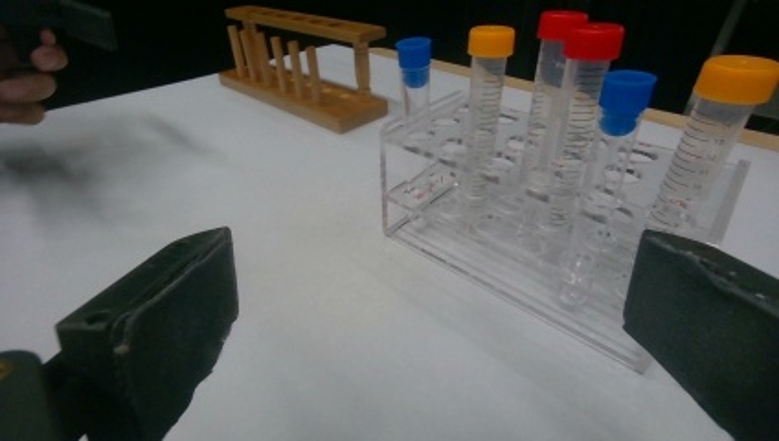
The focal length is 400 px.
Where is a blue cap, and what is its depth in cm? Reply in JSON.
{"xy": [629, 85], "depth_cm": 13.2}
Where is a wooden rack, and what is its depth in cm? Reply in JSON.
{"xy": [337, 105], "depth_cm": 40.4}
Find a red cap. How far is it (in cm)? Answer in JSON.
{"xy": [594, 39], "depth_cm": 15.1}
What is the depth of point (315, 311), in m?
0.207
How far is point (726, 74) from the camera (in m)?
0.131
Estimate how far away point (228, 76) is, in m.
0.502
